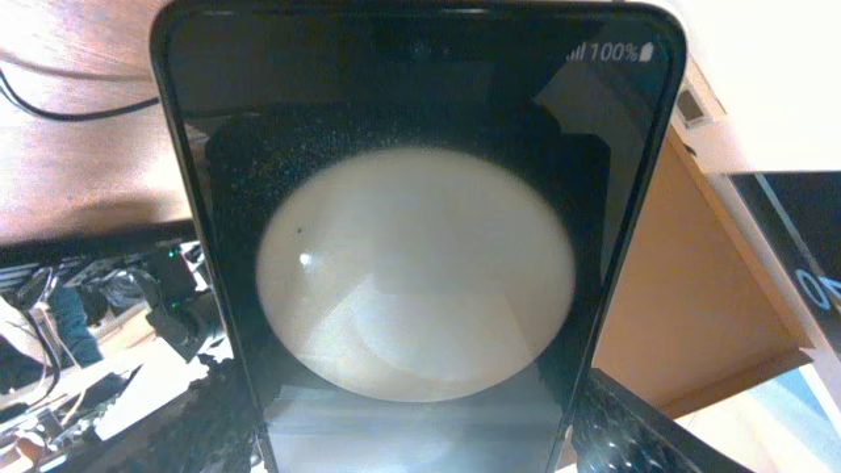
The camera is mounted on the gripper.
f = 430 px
To face the phone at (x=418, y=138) head-on, the hand should translate 0.1 cm to the right and 5.7 cm up.
The camera depth at the phone is 6.5 cm.
